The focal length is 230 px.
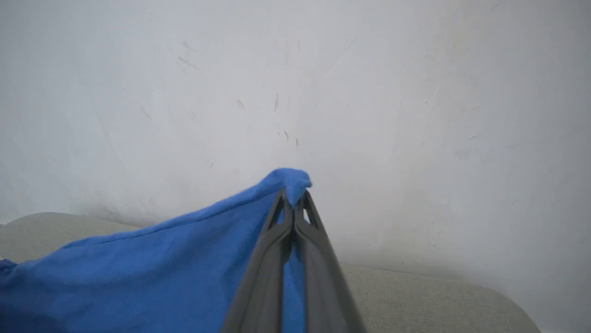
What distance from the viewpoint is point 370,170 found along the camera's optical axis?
0.393 m

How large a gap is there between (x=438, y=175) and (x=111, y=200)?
771 mm

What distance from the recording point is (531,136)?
0.311m

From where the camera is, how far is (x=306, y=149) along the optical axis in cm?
39.8

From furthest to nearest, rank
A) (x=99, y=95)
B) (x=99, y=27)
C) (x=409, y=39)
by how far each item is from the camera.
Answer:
(x=99, y=95) → (x=99, y=27) → (x=409, y=39)

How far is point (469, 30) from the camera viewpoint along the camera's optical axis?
0.890 feet

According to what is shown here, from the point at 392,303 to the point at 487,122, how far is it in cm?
30.8

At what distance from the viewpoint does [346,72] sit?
323 millimetres

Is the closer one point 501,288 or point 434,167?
point 434,167

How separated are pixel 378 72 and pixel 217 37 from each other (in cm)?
24.0

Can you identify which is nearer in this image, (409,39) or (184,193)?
(409,39)

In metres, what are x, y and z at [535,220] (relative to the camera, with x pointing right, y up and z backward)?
(0.420, -0.096, -0.375)

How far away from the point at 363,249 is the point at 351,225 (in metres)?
0.074

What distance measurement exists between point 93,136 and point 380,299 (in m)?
0.663

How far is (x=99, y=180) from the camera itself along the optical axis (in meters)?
0.572

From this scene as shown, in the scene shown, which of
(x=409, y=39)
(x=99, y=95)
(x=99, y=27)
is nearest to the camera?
(x=409, y=39)

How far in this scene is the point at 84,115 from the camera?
468 mm

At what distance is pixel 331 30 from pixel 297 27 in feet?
0.154

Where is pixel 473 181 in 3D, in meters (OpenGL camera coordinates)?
(0.293, -0.025, -0.364)

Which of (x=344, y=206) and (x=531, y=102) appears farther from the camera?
(x=344, y=206)

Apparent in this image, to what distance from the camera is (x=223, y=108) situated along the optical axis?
1.283 feet

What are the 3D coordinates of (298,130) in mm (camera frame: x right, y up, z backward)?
(7, 58, -383)

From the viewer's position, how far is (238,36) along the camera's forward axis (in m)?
0.331
